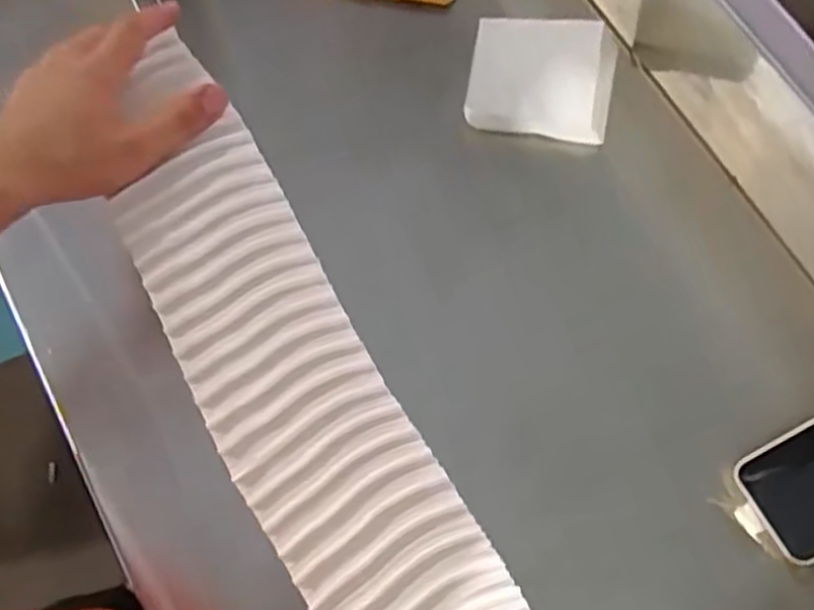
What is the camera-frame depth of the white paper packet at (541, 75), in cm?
54.1
